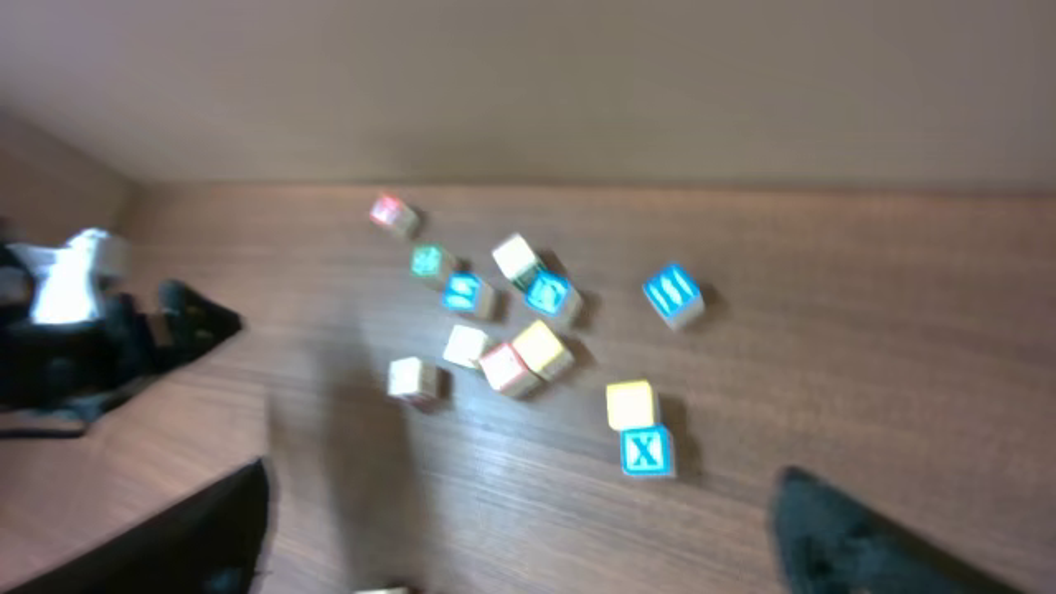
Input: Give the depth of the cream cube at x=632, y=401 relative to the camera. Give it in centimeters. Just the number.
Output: 36.6
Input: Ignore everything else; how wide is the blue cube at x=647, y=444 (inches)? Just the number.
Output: 1.3
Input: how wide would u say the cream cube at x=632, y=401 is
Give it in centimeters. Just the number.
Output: 3.3
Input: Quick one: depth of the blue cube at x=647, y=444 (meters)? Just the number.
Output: 0.351
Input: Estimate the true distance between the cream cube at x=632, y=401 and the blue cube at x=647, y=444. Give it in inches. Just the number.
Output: 1.2
